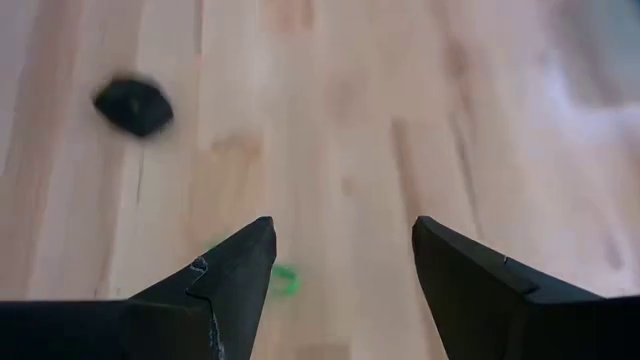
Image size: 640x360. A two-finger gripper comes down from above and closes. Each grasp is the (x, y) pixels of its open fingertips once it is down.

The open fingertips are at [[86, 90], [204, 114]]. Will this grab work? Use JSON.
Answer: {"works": true}

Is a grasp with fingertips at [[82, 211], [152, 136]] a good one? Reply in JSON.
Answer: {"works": false, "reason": "finger_hits_object"}

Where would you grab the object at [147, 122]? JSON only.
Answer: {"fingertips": [[114, 145], [166, 81]]}

